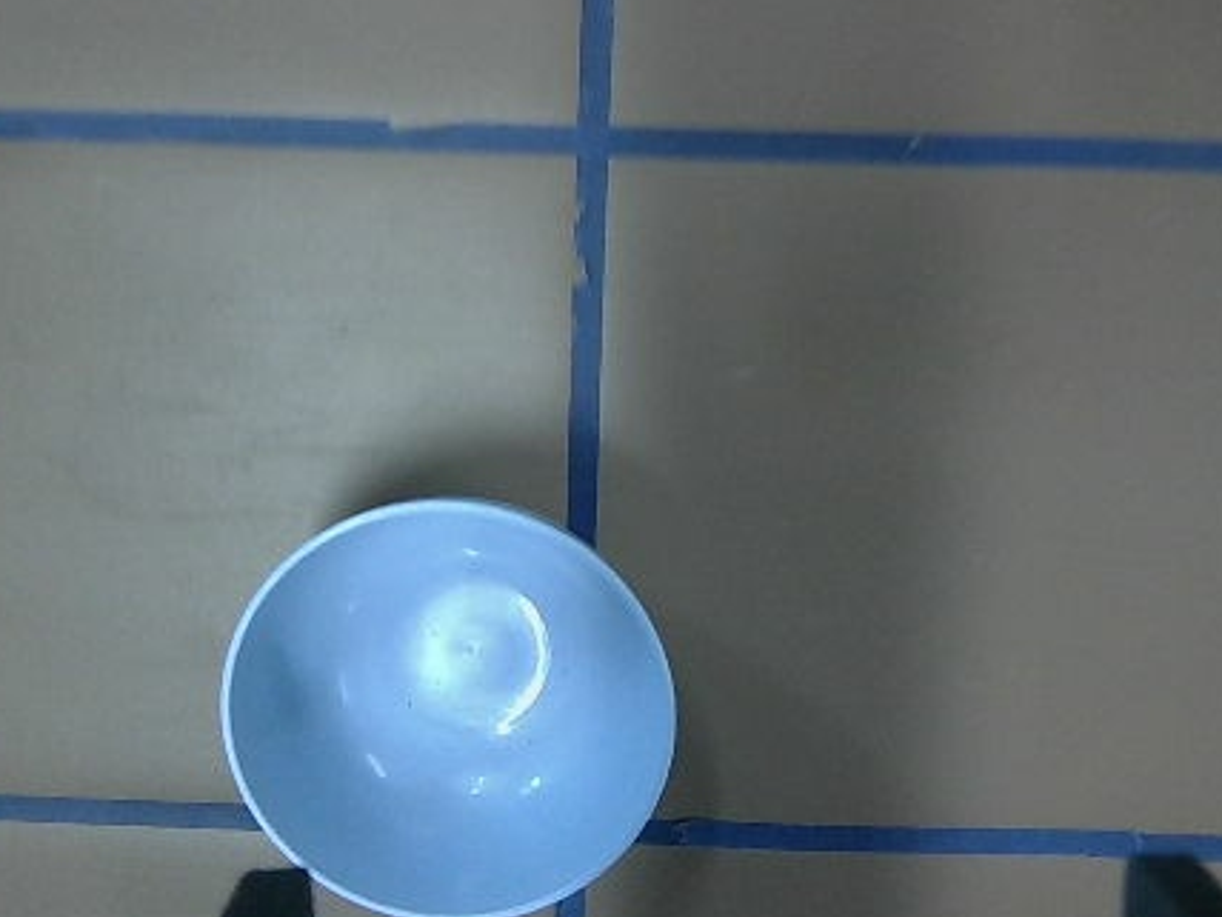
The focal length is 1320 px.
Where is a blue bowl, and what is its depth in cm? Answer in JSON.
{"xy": [449, 695], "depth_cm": 45.3}
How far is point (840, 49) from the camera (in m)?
0.41
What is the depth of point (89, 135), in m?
0.42
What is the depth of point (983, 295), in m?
0.42
